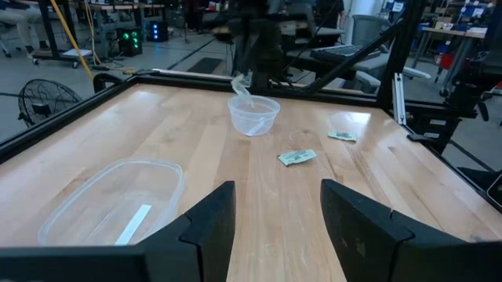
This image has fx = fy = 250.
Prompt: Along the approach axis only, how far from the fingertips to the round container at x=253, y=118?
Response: About 386 millimeters.

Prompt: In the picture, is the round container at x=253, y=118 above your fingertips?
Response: Yes.

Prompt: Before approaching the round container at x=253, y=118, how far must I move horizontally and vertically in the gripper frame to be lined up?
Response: Shift 11 millimeters to the left and 68 millimeters down.

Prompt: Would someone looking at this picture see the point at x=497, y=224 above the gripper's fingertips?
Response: No.

